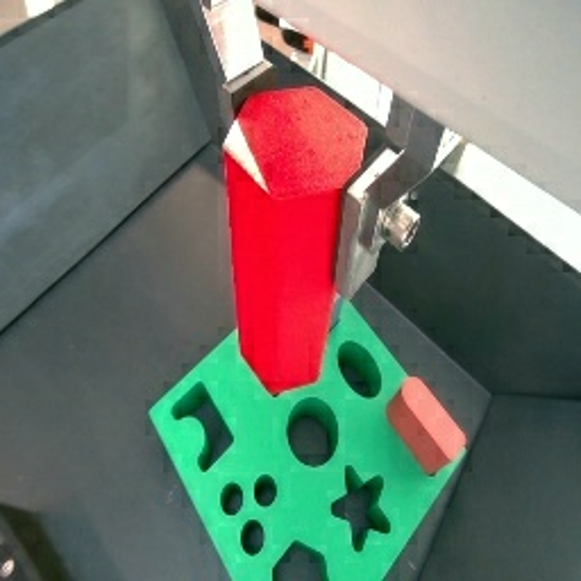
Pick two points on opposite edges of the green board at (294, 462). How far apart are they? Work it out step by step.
Real span: about 19.6 cm
Endpoints: (204, 520), (384, 406)
Span in pixels = sqrt((384 - 204)^2 + (520 - 406)^2) = 213 px
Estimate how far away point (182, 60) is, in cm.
55.1
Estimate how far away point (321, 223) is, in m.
0.125
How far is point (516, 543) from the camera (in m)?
0.319
